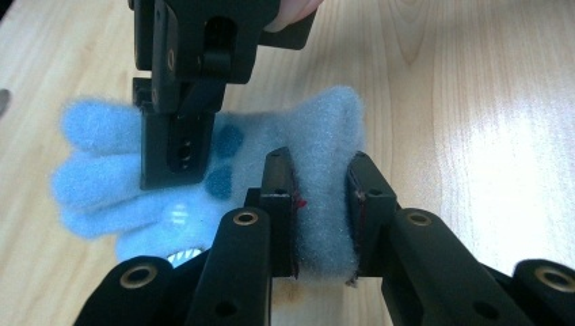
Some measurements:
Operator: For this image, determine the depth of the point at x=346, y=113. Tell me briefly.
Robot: Close to 9.4 centimeters.
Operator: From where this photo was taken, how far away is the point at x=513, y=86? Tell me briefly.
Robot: Roughly 14.4 centimeters.
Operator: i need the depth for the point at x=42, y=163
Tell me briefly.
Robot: About 23.6 centimeters from the camera.
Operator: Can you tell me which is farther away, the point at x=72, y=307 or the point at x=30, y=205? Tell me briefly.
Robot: The point at x=30, y=205 is more distant.
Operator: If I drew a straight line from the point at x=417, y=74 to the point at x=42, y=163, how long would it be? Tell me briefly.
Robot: 28.4 centimeters or so.
